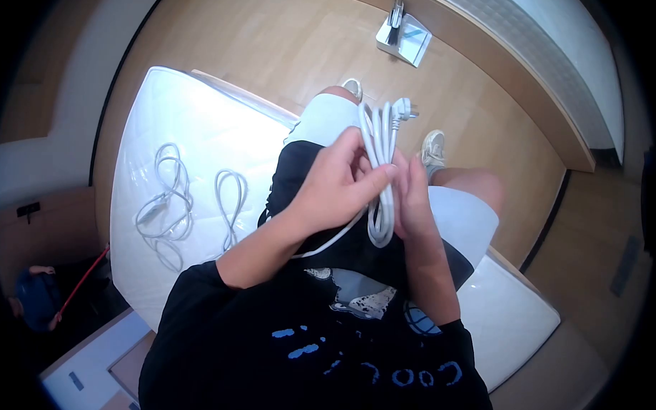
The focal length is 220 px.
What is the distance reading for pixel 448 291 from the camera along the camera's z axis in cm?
29.0

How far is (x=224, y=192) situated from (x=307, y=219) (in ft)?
1.212

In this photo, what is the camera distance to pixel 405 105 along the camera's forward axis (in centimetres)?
26.3

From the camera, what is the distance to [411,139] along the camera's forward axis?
2.847 feet

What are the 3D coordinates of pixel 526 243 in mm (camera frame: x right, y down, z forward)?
(1610, 318, 1205)

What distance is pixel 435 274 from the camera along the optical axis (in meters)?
0.276

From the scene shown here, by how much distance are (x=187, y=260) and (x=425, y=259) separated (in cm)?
63.9

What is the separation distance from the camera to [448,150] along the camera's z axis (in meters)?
0.822

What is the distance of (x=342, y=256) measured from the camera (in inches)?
14.28

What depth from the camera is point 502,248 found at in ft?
3.584

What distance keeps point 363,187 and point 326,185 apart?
1.42 inches

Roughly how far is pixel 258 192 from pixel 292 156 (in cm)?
17.1

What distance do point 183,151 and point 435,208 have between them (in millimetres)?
638

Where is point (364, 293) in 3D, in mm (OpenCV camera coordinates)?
(54, 131, 306)

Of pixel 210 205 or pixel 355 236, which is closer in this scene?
pixel 355 236

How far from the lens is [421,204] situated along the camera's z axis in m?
0.232

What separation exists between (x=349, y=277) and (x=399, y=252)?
0.333 ft

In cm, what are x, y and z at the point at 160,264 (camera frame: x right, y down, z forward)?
(-59.9, 21.5, 59.8)

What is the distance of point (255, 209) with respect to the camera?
52.0 centimetres
